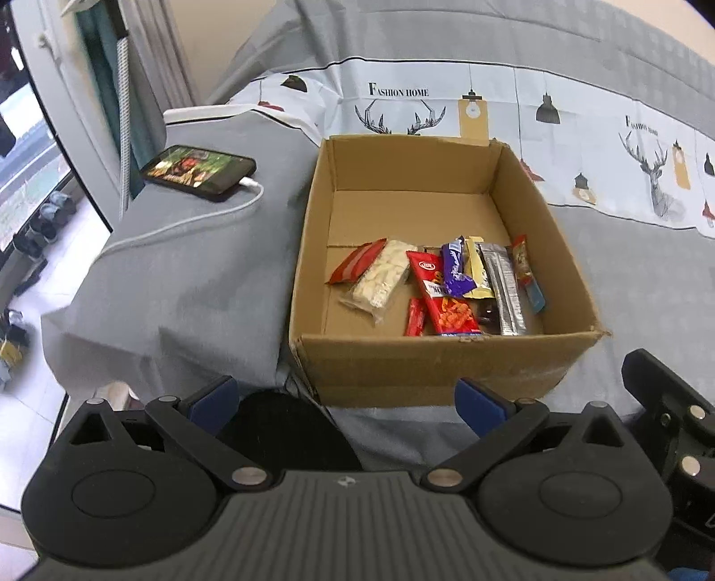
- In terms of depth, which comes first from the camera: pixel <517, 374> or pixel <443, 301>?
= pixel <517, 374>
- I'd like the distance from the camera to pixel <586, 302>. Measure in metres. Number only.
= 0.261
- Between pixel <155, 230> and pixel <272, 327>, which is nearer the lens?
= pixel <155, 230>
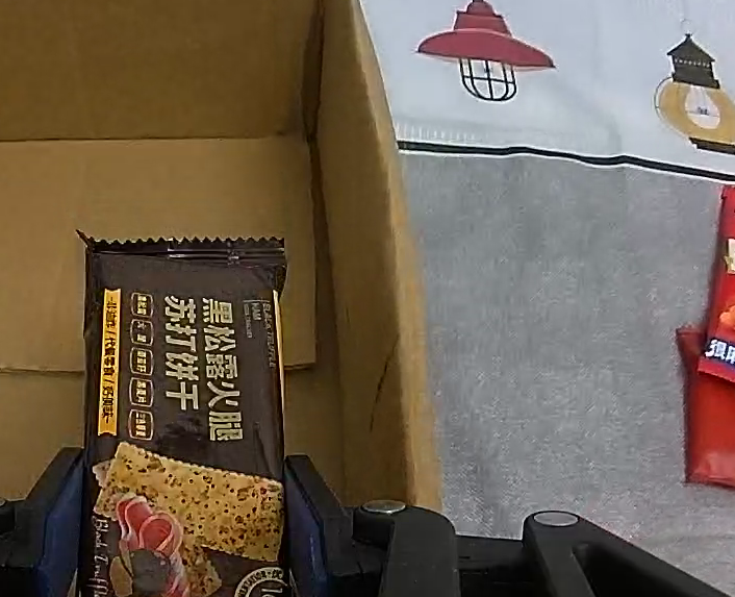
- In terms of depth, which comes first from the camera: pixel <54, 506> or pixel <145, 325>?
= pixel <54, 506>
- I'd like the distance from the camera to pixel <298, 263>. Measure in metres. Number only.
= 0.313
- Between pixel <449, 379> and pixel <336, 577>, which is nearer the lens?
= pixel <336, 577>
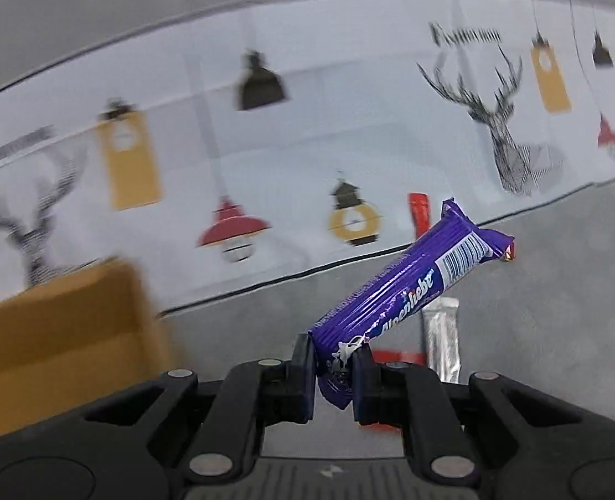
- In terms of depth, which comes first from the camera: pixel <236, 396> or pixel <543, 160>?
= pixel <236, 396>
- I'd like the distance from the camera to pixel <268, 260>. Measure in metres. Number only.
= 0.454
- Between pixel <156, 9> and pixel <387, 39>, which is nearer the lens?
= pixel <156, 9>
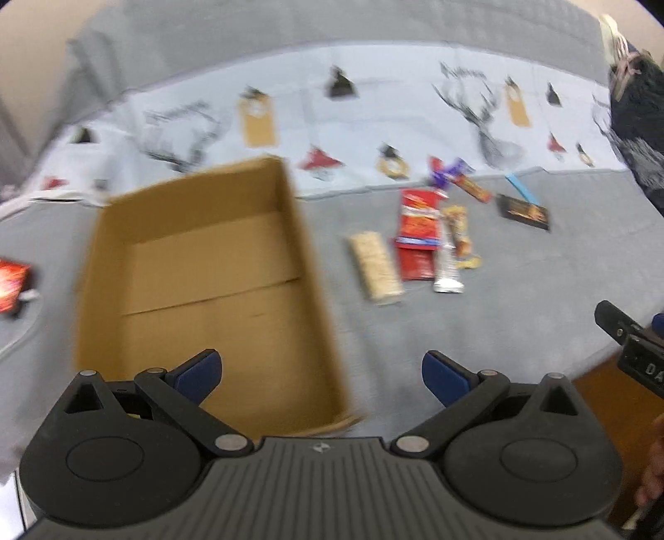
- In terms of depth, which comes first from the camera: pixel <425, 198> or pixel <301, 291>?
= pixel <301, 291>
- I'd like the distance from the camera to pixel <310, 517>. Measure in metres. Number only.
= 0.040
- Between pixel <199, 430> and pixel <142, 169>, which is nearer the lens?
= pixel <199, 430>
